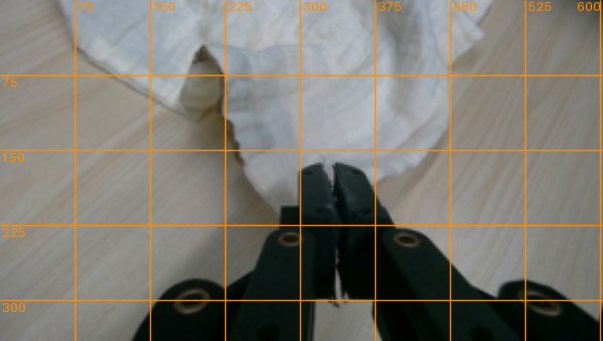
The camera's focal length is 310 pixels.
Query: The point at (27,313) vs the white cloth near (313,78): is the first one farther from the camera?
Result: No.
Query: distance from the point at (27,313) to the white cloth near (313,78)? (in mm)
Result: 158
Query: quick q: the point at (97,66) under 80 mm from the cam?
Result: No.
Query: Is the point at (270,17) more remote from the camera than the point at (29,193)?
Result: Yes.
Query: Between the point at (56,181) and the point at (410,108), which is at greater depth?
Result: point at (410,108)
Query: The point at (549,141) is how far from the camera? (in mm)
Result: 187
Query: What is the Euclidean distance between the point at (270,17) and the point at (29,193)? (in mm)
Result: 158
